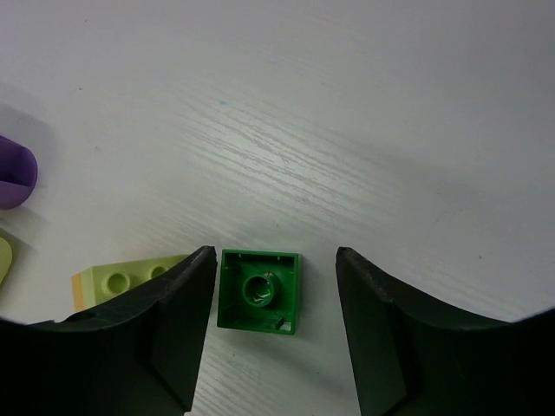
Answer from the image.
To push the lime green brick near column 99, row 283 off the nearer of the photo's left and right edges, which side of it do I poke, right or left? Right
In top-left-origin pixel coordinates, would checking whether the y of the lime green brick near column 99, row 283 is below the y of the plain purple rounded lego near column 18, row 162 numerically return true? No
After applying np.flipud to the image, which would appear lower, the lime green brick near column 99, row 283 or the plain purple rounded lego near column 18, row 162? The plain purple rounded lego
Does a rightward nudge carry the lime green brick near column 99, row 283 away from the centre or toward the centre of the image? Toward the centre
